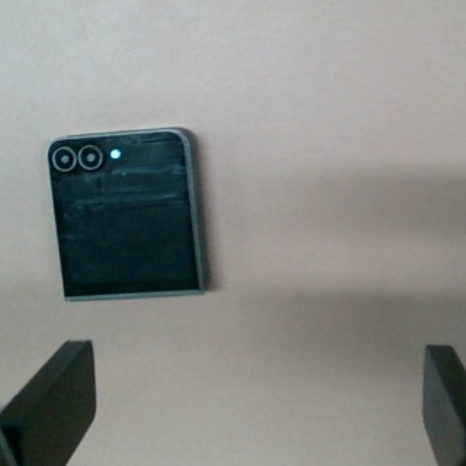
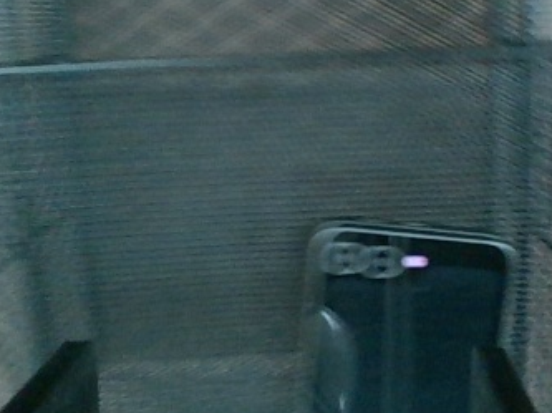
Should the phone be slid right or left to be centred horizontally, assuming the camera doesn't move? left
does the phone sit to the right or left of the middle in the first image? left
